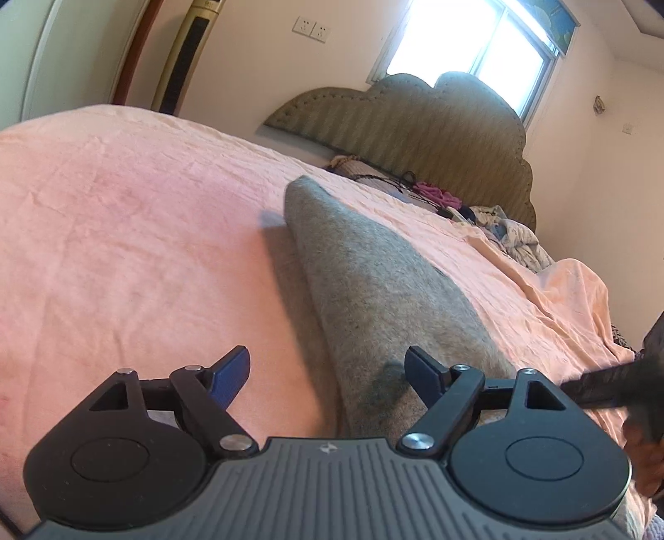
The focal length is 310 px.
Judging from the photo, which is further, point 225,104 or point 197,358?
point 225,104

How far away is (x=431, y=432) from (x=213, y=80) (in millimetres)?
1514

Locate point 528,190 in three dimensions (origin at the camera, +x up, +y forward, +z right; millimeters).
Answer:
(636, 1826, 1443)

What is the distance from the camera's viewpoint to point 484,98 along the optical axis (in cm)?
140.4

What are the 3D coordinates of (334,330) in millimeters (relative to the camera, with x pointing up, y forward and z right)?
(-29, 176, 4)

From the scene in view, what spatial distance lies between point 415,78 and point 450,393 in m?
1.67

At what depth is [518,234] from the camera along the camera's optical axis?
124.9cm

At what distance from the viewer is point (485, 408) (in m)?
0.09

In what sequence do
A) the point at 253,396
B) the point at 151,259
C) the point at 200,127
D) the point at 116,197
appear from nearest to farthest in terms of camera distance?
the point at 253,396 → the point at 151,259 → the point at 116,197 → the point at 200,127

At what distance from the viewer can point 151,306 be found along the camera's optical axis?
161mm

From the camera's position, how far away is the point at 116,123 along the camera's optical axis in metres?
0.42

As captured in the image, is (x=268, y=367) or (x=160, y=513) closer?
(x=160, y=513)

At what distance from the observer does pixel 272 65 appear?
1155 mm

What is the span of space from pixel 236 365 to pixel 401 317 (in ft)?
0.32

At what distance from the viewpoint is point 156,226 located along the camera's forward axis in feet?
0.76

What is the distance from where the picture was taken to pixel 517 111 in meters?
1.55

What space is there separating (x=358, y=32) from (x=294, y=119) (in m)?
0.57

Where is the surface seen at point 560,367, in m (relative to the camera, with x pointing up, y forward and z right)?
(-0.126, 0.340, 0.334)

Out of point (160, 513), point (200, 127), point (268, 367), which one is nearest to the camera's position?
point (160, 513)

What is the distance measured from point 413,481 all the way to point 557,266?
1.00 metres

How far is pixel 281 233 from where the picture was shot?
0.33 metres

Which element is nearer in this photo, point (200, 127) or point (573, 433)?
point (573, 433)

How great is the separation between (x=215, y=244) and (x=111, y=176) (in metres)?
0.16
